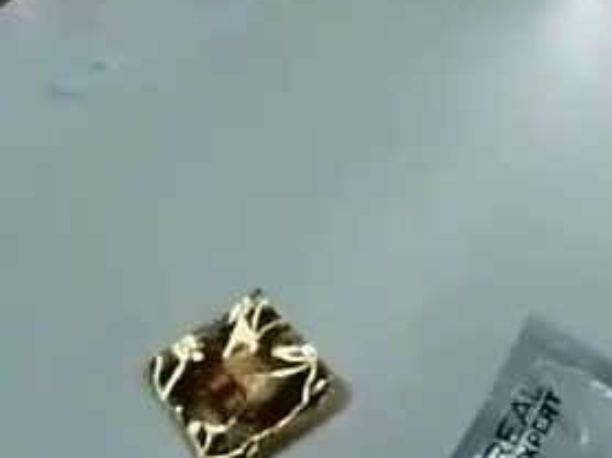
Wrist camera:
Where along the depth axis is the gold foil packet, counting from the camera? 17.8 centimetres.
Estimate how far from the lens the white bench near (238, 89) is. 29.6 centimetres.
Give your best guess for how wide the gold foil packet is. 6.0 centimetres.
